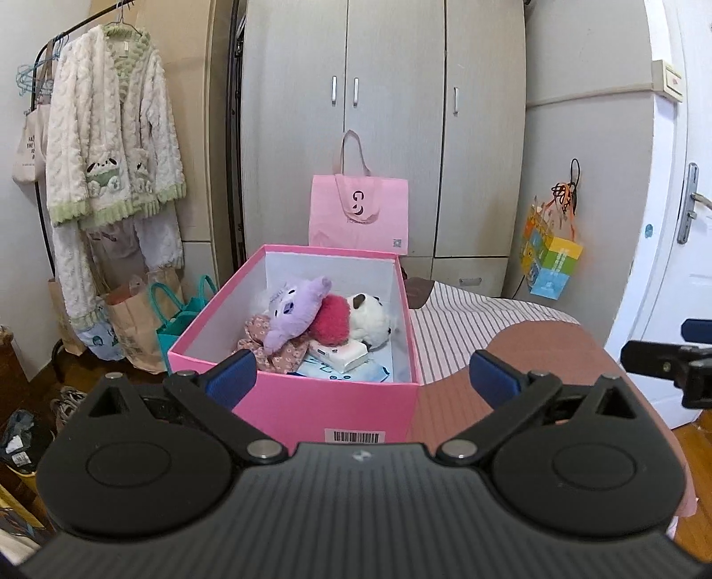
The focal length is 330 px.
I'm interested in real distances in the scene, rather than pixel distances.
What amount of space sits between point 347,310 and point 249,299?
0.477ft

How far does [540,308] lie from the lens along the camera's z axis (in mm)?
581

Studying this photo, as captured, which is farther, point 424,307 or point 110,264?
point 110,264

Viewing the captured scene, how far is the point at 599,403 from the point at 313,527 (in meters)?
0.074

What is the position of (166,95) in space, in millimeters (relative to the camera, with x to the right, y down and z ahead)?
(-682, -635, 904)

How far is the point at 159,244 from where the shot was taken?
112.8cm

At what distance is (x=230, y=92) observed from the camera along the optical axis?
1.083 m

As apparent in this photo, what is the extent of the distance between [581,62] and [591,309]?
0.772 m

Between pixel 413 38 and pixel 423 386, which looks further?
pixel 413 38

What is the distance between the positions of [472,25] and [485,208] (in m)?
0.728

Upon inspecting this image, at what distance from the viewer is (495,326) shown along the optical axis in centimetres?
51.5

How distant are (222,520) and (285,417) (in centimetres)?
22.3

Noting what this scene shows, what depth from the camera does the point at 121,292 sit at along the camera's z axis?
1.032 metres

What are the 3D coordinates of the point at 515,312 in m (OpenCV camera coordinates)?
(0.286, 0.070, 0.557)

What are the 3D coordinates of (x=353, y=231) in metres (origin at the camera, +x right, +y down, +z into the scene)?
(-0.018, -0.134, 1.039)

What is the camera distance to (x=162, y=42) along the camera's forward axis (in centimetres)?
89.1

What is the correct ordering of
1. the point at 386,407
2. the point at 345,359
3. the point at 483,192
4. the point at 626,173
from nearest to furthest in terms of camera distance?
the point at 386,407 → the point at 345,359 → the point at 626,173 → the point at 483,192

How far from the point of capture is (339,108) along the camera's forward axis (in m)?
1.013

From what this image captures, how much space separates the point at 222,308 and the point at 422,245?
0.980 meters

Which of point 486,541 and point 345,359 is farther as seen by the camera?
point 345,359

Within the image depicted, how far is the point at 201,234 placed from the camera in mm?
1236

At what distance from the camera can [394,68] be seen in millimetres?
974

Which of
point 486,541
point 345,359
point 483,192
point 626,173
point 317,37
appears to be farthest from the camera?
point 483,192
